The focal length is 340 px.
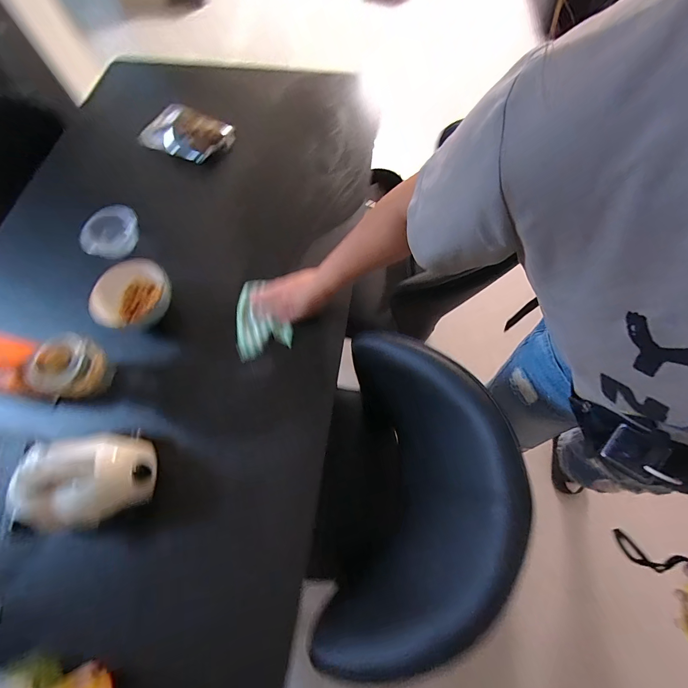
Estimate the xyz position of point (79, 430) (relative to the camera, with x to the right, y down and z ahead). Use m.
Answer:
(-0.453, 0.147, 0.581)

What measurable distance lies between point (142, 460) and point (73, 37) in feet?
8.400

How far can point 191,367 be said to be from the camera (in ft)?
2.043

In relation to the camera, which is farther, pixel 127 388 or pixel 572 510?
pixel 572 510

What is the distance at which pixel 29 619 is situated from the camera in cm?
48.3

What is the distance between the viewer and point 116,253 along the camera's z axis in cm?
72.7

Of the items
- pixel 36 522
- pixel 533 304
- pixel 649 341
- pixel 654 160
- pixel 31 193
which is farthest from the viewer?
pixel 31 193

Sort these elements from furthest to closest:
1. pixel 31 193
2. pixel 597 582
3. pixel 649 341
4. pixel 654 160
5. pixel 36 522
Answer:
pixel 597 582 > pixel 31 193 > pixel 36 522 > pixel 649 341 > pixel 654 160

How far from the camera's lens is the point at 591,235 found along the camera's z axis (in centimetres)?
21.4

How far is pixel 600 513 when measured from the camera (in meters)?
1.108

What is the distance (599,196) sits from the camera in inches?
7.68

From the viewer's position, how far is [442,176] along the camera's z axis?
31.6 cm

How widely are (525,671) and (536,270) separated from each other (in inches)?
55.32

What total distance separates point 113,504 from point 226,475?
15.0cm

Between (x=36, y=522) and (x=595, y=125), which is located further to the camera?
(x=36, y=522)

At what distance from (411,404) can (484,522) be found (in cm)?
20.4

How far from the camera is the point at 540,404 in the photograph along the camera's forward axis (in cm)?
58.8

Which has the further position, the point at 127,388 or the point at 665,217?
the point at 127,388

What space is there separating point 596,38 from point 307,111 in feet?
2.787

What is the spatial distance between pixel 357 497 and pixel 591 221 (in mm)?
633

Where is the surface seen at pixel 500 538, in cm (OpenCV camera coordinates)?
(19.2, 23.9, 41.7)

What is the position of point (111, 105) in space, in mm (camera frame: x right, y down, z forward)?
(-761, -780, 1111)

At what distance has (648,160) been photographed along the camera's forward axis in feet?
0.554
